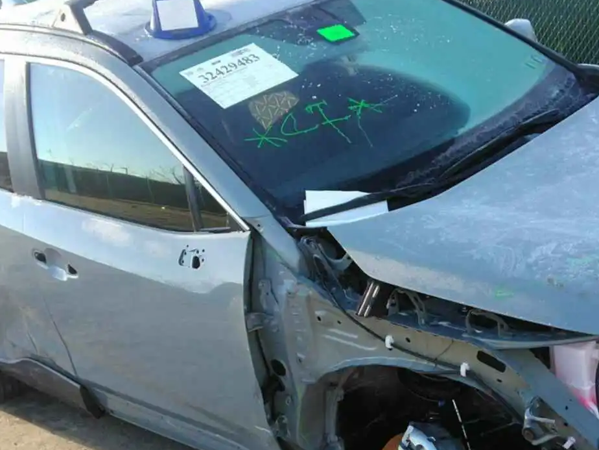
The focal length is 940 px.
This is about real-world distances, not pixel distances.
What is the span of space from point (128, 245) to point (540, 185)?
1475 millimetres

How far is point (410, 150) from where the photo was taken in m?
3.33

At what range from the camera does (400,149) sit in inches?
131

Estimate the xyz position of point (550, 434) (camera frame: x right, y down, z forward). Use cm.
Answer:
(70, 58, 253)

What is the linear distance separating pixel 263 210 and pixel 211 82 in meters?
0.63

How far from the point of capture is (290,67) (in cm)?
355

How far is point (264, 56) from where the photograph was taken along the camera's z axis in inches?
141

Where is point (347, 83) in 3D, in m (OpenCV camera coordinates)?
(0.18, -0.52, 3.53)

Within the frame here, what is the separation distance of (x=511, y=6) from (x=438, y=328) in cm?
793

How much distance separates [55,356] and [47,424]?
869mm

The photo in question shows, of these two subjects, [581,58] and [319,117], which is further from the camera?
[581,58]

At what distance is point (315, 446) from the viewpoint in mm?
3219

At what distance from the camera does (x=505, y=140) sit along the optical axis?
3.37 metres

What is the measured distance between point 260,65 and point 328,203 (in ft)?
2.49

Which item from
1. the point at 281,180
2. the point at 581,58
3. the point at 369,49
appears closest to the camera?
the point at 281,180

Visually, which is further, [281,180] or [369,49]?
[369,49]

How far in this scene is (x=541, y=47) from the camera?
4204 mm

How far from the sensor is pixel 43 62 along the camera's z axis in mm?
3836

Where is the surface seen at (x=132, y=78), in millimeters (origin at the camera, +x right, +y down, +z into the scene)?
(-575, -507, 3423)

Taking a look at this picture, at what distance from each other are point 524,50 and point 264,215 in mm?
1704

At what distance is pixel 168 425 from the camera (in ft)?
12.3

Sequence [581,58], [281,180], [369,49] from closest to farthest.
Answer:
[281,180] → [369,49] → [581,58]

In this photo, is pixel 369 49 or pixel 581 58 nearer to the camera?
pixel 369 49
